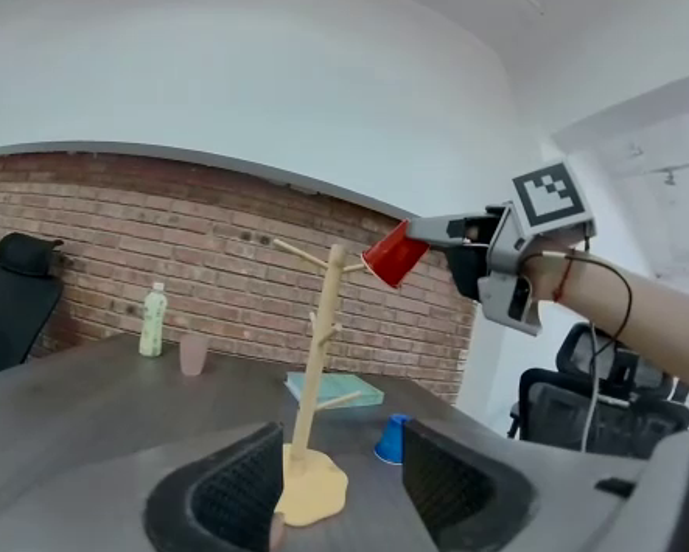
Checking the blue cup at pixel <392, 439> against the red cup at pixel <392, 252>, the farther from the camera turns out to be the blue cup.
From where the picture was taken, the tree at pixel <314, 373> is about 27.6 cm away.
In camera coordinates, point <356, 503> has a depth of 23.8 cm.
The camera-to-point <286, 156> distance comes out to 76.4 cm.
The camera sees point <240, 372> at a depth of 64.3 cm.
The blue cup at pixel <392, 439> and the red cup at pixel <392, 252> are 34.0 cm apart.
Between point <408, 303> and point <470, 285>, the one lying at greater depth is point <408, 303>.
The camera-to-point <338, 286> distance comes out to 29.5 cm.
